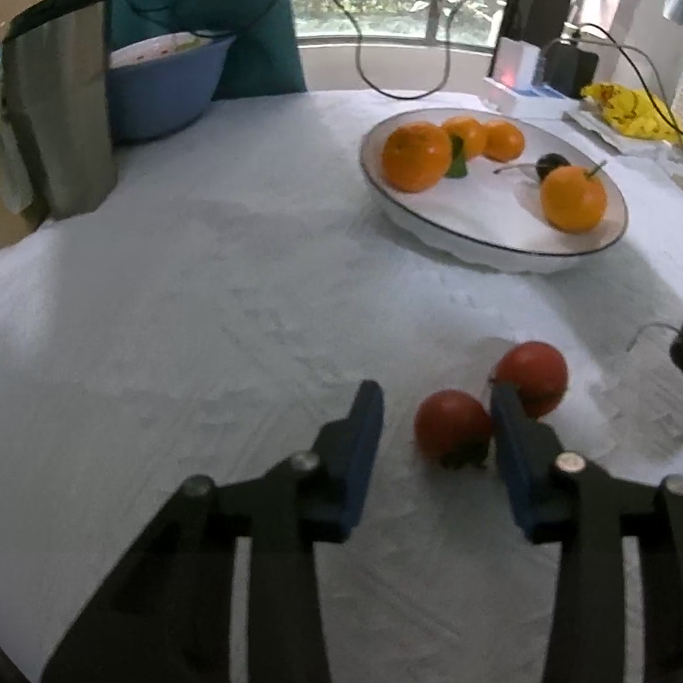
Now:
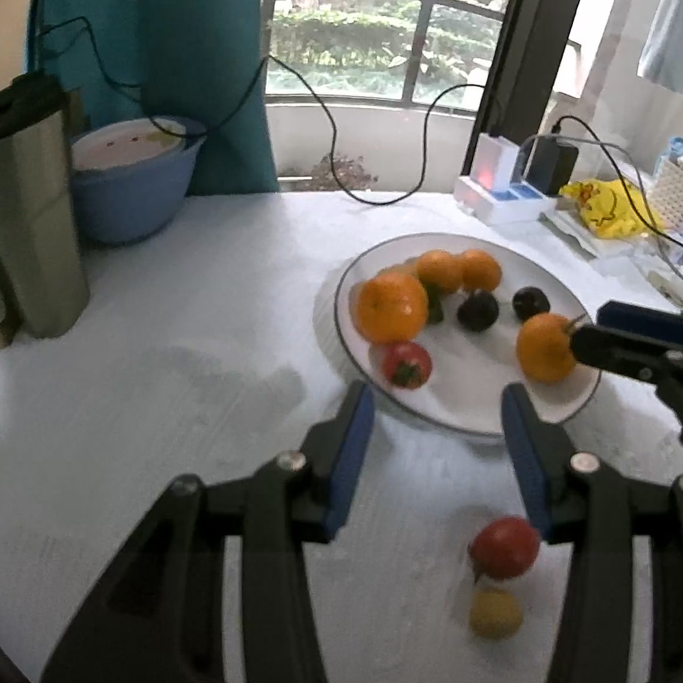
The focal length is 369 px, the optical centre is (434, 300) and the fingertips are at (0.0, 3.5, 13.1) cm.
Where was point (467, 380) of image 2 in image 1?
[492, 219]
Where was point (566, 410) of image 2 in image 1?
[592, 245]
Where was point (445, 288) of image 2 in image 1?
[470, 148]
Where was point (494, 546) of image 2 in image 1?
[518, 368]
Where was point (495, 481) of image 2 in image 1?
[521, 310]
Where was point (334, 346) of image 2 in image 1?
[361, 191]
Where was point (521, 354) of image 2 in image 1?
[544, 205]
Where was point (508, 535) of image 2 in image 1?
[533, 358]
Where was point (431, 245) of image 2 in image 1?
[457, 114]
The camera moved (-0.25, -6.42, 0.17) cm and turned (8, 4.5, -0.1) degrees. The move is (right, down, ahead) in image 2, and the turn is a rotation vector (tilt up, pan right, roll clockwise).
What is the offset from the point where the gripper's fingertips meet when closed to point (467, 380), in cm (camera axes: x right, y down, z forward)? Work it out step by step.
Same point in image 1: (492, 219)
Lens distortion: small
With the camera's turn undone = (492, 219) rotated by (-8, -4.5, 0.1) degrees = (462, 272)
Disparity in y = 272 - 380 = -108 px
Pixels from centre = 272 - 300 = -28 px
Depth = (focal length * move down - pixels from centre * move ahead) / disparity = (369 * (-6.42) - (-28) * 0.17) / (-108) = (-2368.98 - (-4.76)) / (-108) = -2364.22 / (-108) = 21.9 cm
Right of the camera = (x - centre x) * depth / focal length = (467 - 434) * 21.9 / 369 = 2.0 cm
Down from the camera = (y - centre y) * depth / focal length = (380 - 300) * 21.9 / 369 = 4.7 cm
Offset = (right, down, depth) - fingertips = (2.0, 4.7, 21.9) - (0.0, 3.5, 13.1) = (2.0, 1.2, 8.8) cm
Between the fingers? no
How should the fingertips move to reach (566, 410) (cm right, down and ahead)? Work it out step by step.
Same point in image 1: (592, 245)
Lens distortion: too large to triangulate
Depth ~ 18.9 cm
Right of the camera ~ 7.4 cm
Down from the camera ~ 6.1 cm
Offset = (right, down, depth) - fingertips = (7.4, 6.1, 18.9) - (0.0, 3.5, 13.1) = (7.4, 2.6, 5.8) cm
Between the fingers? no
